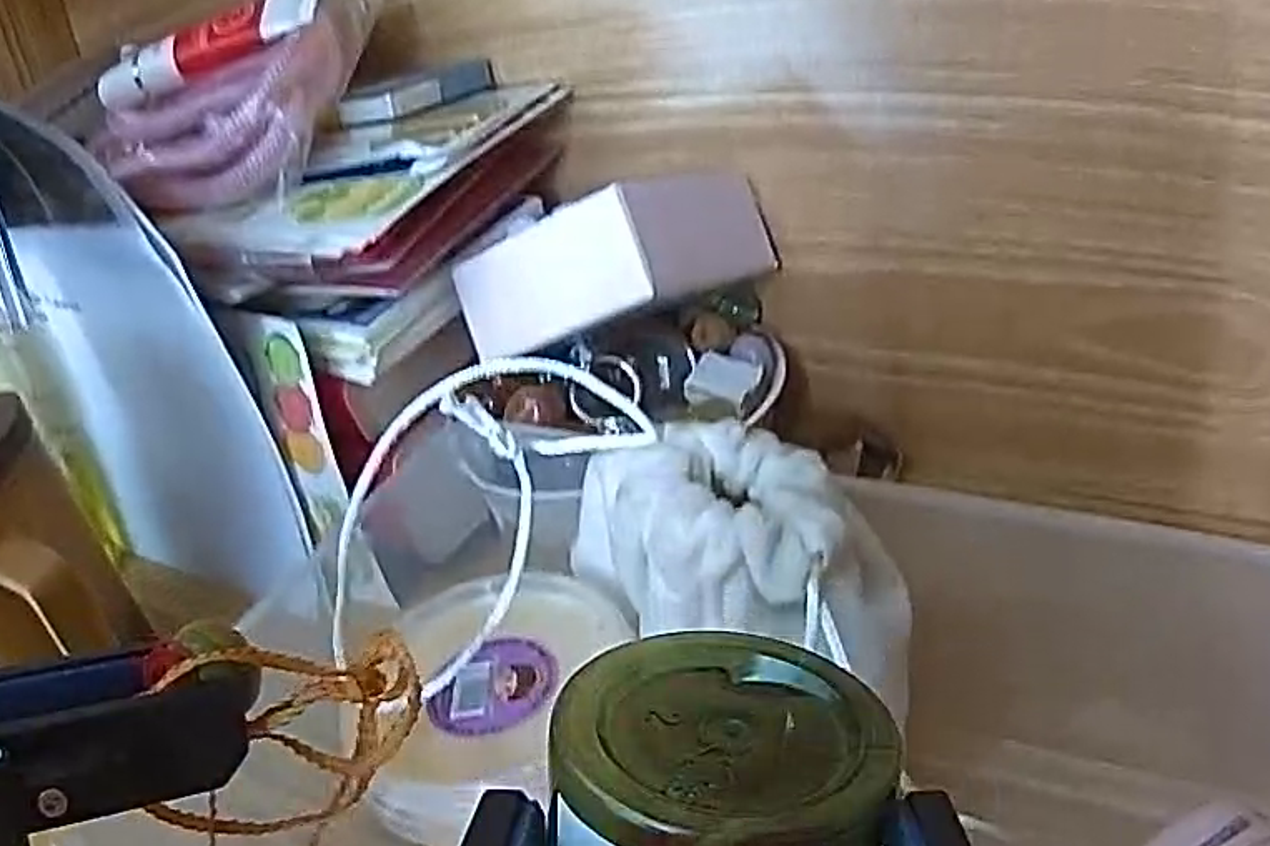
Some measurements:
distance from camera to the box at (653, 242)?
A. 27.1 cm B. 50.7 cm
A.
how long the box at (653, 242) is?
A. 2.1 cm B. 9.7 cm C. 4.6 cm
B.
